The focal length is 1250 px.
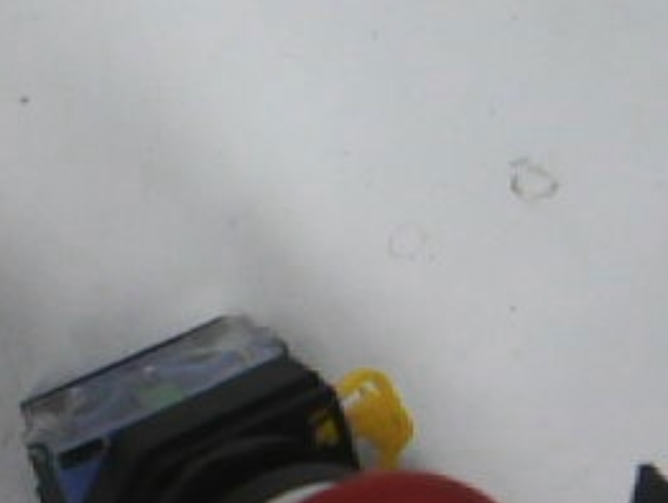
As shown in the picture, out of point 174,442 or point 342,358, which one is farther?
point 342,358

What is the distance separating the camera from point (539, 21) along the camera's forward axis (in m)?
0.198

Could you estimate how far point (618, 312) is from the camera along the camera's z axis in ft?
0.695

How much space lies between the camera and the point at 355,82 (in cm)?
18.7

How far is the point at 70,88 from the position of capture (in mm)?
169

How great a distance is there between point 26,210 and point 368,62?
0.055 metres

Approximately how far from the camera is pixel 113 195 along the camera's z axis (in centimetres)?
17.4

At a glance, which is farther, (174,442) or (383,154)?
(383,154)

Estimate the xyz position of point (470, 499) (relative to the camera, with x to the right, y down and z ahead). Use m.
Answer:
(0.013, 0.023, 0.118)

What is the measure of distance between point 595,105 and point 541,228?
2.1cm

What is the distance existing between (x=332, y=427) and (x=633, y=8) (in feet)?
0.299

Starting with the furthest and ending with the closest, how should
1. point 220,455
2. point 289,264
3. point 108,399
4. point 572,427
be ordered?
1. point 572,427
2. point 289,264
3. point 108,399
4. point 220,455

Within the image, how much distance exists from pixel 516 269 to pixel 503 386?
0.019 metres

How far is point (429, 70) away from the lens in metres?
0.191

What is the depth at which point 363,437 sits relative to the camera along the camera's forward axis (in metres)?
0.192

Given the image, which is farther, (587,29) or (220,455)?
(587,29)

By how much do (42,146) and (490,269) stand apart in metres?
0.074

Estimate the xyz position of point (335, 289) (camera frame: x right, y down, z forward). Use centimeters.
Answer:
(0.0, 0.6, 19.0)

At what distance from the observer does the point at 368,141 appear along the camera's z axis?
189mm

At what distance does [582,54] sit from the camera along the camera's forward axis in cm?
20.2

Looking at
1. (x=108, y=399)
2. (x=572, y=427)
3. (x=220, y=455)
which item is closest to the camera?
(x=220, y=455)

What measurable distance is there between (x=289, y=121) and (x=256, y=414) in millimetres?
49

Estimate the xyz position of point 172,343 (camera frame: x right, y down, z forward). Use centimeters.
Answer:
(-2.3, 1.3, 17.9)
